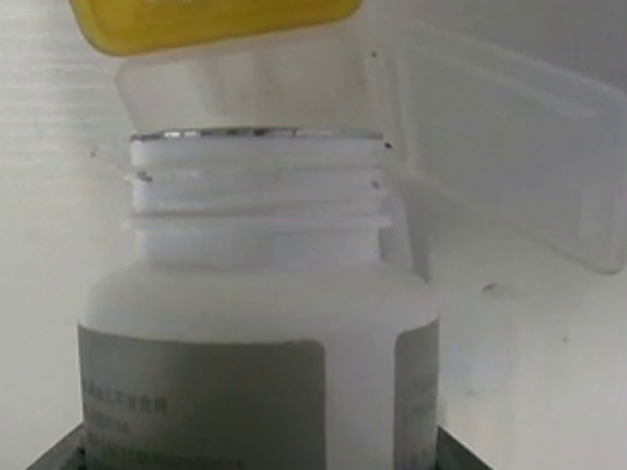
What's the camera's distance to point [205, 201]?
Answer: I'd say 10.3 centimeters.
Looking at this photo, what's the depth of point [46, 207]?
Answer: It's about 17.5 centimeters away.
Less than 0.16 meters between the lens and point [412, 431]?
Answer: yes
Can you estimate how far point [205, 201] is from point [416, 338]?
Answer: 3.1 centimeters
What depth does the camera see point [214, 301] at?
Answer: Roughly 9.9 centimeters.
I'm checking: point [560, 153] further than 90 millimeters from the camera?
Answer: yes
